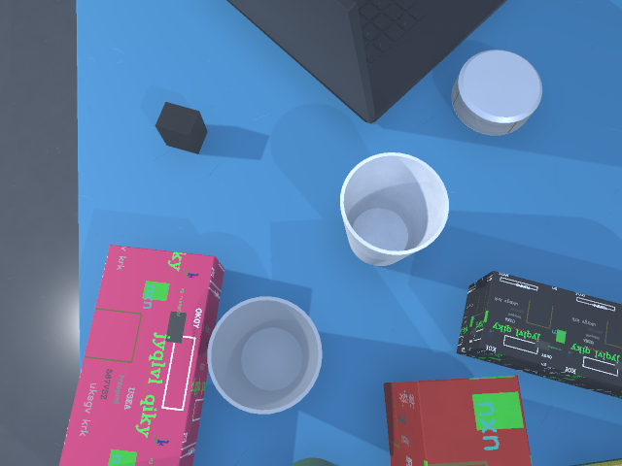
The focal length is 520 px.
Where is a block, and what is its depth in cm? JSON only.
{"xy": [182, 127], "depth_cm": 49.9}
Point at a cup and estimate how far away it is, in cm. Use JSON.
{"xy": [264, 355], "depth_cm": 47.6}
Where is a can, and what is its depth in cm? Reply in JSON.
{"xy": [496, 92], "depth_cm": 51.9}
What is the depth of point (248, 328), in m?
0.461
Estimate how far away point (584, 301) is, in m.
0.424
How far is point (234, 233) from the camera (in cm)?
51.3
